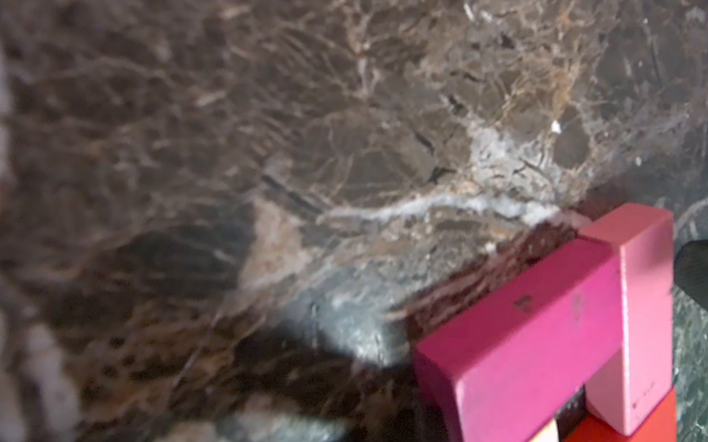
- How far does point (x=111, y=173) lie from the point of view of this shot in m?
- I'd say 0.066 metres.
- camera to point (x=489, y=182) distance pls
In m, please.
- Point (x=489, y=182) sits about 0.100 metres away.
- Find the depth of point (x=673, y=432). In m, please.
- It's about 0.141 metres away.
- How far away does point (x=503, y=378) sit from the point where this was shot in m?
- It's about 0.092 metres away.
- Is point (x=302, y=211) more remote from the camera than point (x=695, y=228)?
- no
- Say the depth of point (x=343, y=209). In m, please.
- It's 0.083 metres away.
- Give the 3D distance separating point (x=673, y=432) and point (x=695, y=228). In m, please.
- Straight line: 0.074 metres.
